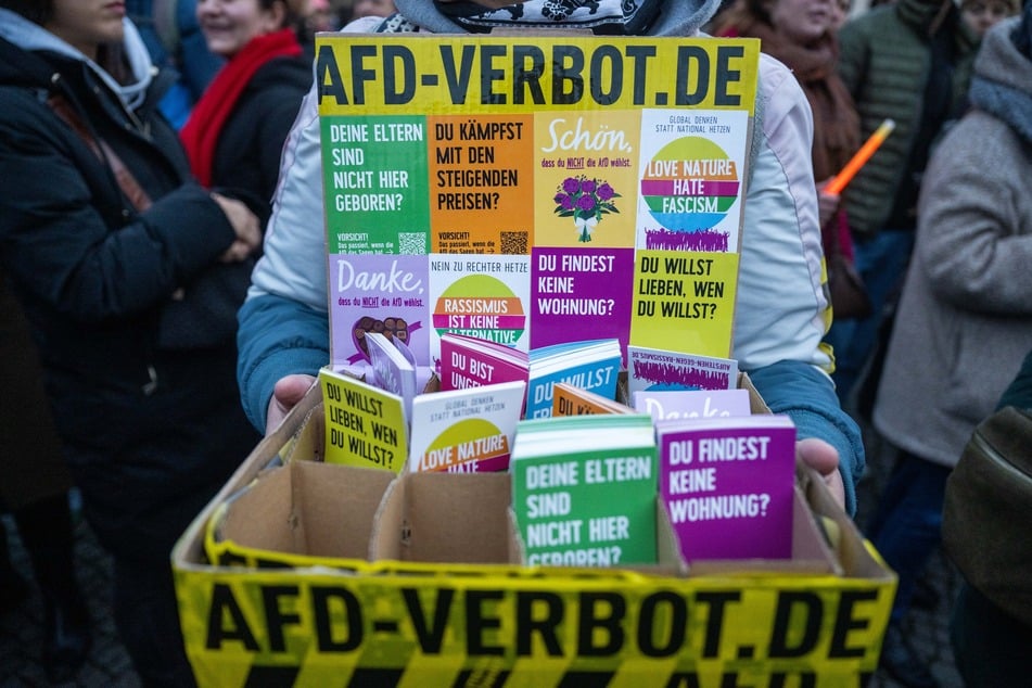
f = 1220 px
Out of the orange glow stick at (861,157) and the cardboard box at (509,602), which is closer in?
the cardboard box

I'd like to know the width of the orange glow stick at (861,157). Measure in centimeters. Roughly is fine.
2 cm

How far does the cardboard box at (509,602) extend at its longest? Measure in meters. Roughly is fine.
0.43 m

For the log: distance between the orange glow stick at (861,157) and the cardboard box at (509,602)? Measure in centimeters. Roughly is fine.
137 cm

